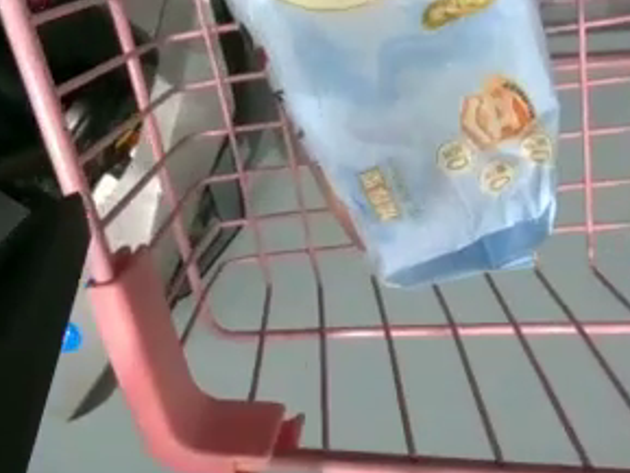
- the pale blue pack at <369, 49> vs point <101, 463> farther: point <101, 463>
- camera depth of point <301, 397>: 1118 millimeters
- straight-line distance the pale blue pack at <369, 49> to point <310, 31>: 18 millimeters
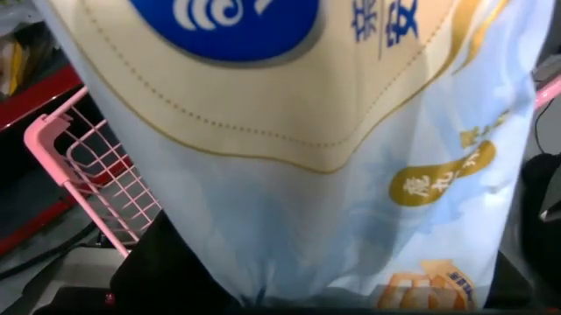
- point <41, 178> vs point <96, 256> farther: point <41, 178>
- camera depth of point <51, 235>: 920 millimeters
- straight-line distance point <89, 206> to point <31, 188>: 779 millimeters
